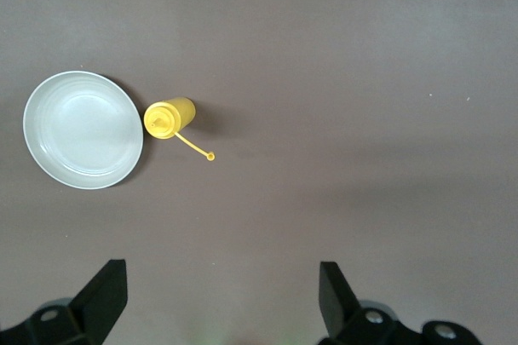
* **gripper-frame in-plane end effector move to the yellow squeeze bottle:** Left: 8.8 cm / up: 7.0 cm.
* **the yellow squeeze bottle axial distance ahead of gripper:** 25.8 cm.
